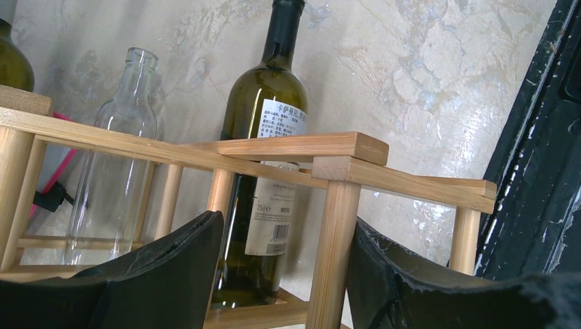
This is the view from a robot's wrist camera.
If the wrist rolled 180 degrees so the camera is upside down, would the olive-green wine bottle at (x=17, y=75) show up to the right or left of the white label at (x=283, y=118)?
right
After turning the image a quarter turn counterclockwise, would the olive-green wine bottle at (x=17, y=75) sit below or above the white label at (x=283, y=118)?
below
